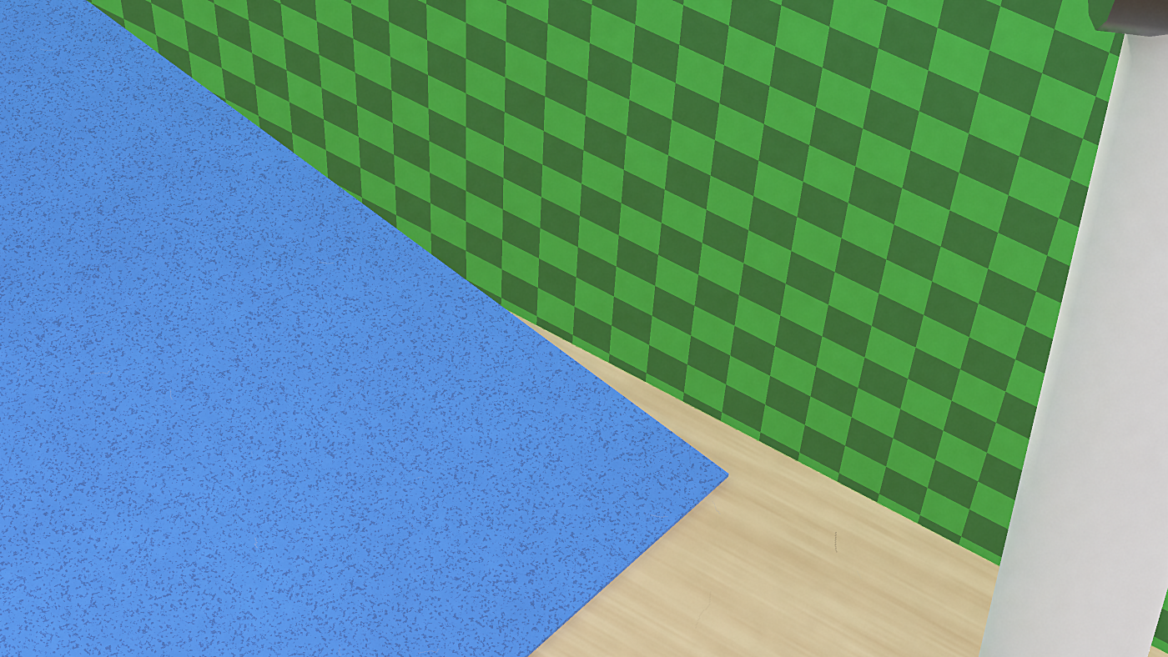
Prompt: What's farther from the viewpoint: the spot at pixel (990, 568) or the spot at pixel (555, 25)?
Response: the spot at pixel (555, 25)

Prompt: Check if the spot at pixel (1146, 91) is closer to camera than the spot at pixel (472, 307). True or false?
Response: true

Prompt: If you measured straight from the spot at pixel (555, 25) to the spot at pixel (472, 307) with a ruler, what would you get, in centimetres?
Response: approximately 44.4 centimetres

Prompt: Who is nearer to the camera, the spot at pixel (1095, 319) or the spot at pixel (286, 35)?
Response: the spot at pixel (1095, 319)

